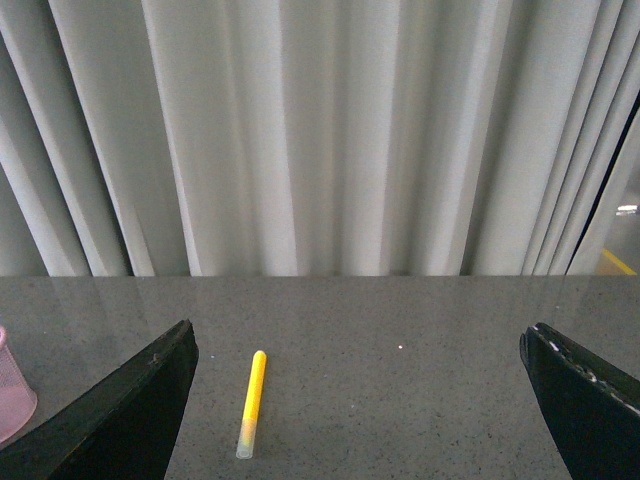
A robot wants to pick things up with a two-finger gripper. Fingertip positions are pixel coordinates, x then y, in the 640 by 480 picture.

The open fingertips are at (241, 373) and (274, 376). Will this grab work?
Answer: Yes

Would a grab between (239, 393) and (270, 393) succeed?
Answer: Yes

